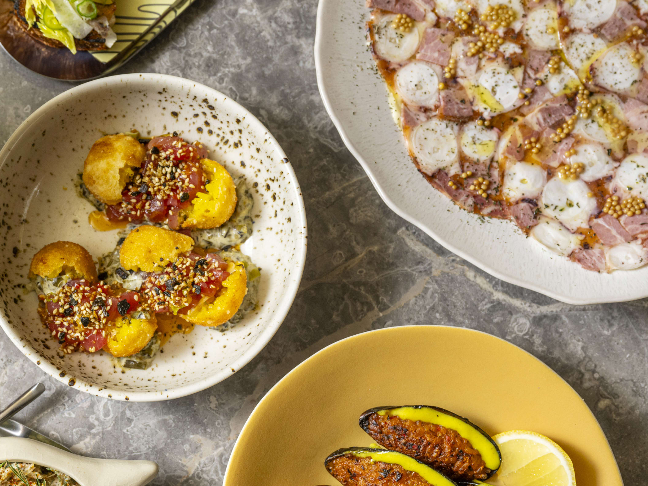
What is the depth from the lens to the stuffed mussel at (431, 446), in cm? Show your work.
Edge pixels: (370, 408), (497, 469)
Physical span across the line of sight: about 7.4 cm
Span in pixels = sqrt((497 - 370)^2 + (469 - 408)^2) = 141 px
Focal length: about 1550 px
Distance = focal length * physical span / span in pixels = 1550 * 7.4 / 141 = 81.3 cm
